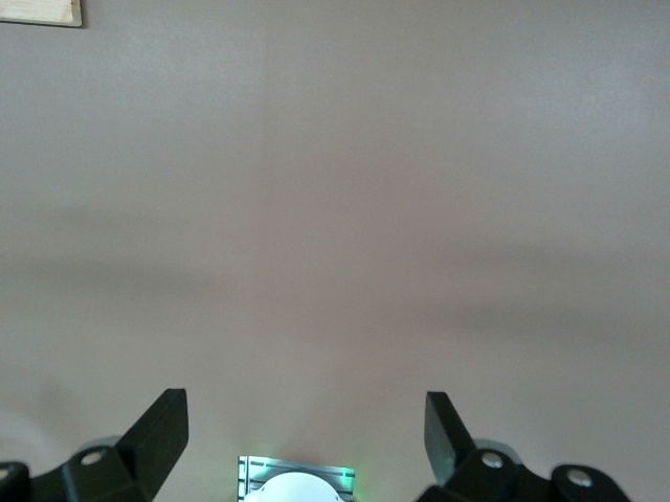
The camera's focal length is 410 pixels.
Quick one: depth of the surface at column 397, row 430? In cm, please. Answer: 63.1 centimetres or so.
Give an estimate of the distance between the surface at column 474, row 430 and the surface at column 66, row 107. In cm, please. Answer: Roughly 73.9 centimetres.
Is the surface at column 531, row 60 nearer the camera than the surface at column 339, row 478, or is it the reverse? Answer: The surface at column 531, row 60 sits closer.
